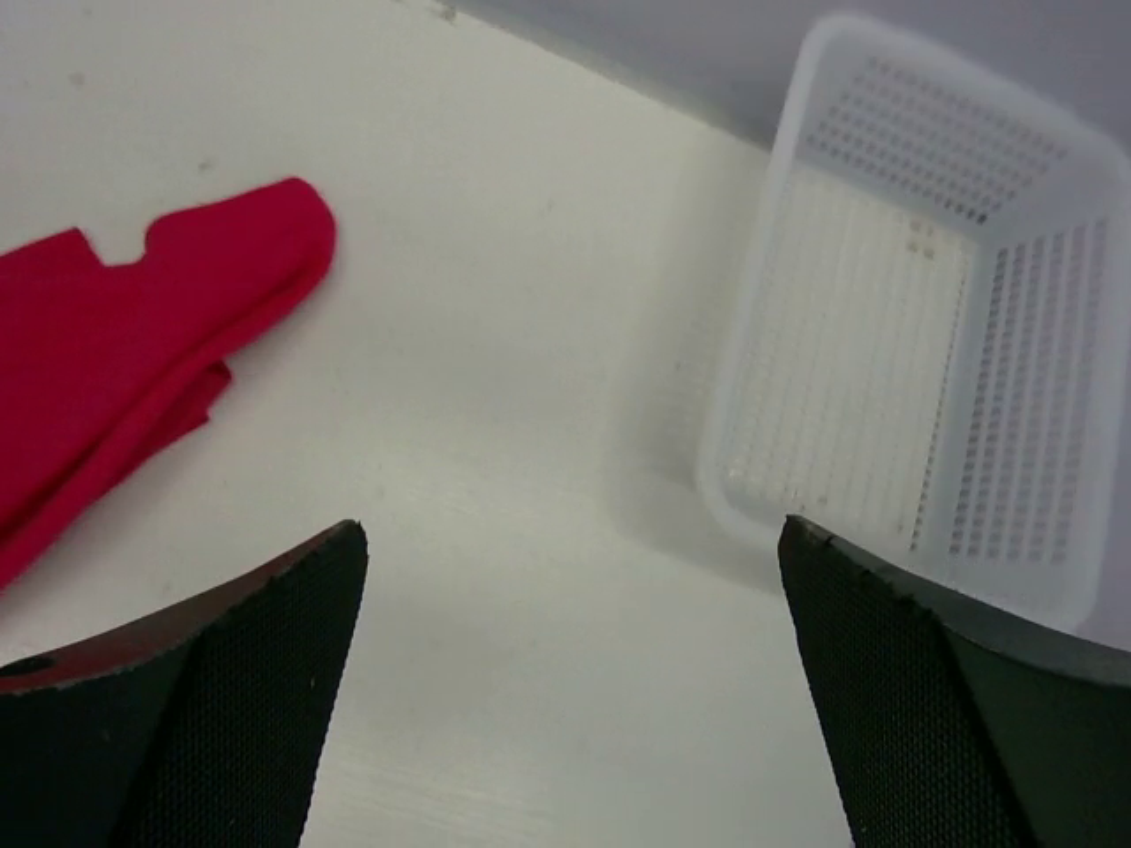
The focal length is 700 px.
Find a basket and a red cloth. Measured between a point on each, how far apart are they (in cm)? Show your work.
Basket: pixel (925, 370), depth ~ 53.1 cm
Red cloth: pixel (112, 352), depth ~ 37.0 cm
Gap in the image plane ~ 51.7 cm
Depth gap = 53.1 - 37.0 = 16.1 cm
Distance = sqrt(gap in the image plane**2 + depth gap**2) = sqrt(51.7**2 + 16.1**2) = 54.1 cm
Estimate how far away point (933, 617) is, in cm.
9.3
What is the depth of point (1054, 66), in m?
0.438
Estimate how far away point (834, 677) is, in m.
0.121
